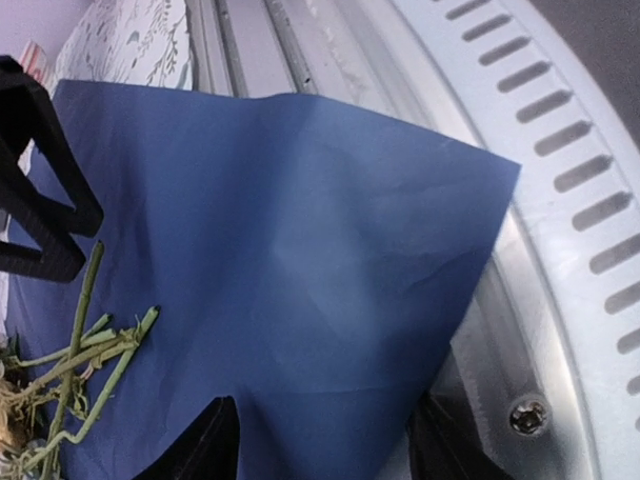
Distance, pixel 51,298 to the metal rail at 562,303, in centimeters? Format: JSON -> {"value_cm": 35.2}
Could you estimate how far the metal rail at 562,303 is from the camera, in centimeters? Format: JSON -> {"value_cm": 7.4}
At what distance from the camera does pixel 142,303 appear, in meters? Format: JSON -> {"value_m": 0.167}
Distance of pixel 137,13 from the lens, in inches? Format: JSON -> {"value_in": 9.6}
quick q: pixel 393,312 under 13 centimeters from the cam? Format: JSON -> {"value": true}
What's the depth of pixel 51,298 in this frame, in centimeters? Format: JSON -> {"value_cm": 25.5}
